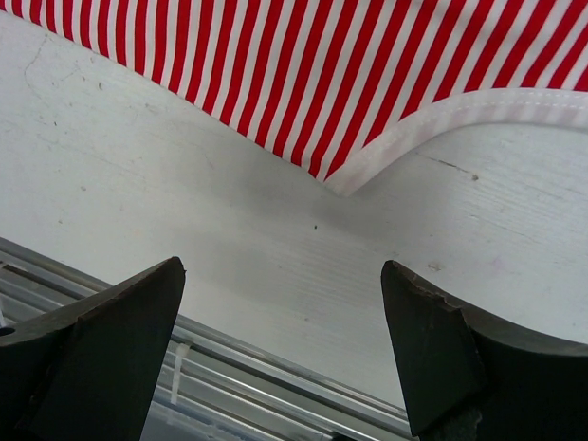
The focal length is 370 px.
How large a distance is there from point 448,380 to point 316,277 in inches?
4.83

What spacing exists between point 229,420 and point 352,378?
12.4 cm

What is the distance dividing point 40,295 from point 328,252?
241 mm

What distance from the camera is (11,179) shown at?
236 mm

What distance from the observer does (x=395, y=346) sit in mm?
131

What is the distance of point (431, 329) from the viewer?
0.312 feet

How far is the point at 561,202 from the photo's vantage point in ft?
0.502

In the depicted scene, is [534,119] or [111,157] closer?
[534,119]

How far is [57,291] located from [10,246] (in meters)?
0.045

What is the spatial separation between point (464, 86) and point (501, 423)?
123mm

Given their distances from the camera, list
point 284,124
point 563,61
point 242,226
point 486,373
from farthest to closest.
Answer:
point 242,226 > point 284,124 > point 563,61 > point 486,373

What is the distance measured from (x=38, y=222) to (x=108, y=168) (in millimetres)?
82

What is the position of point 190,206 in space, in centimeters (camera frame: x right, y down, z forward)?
(-5.8, -0.8, 20.7)

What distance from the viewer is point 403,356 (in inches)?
4.72

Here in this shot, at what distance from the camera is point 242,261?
0.214 m

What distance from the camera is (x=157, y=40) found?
170mm

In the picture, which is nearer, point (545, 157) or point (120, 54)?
point (545, 157)

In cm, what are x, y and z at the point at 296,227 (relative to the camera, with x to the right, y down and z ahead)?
(0.1, 0.4, 19.4)

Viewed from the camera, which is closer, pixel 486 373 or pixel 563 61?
pixel 486 373

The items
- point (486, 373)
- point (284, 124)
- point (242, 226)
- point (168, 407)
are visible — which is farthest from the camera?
point (168, 407)

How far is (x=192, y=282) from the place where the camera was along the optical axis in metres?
0.233

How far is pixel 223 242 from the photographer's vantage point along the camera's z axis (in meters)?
0.212

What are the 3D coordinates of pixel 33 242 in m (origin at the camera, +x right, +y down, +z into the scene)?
(-0.182, 0.015, 0.258)
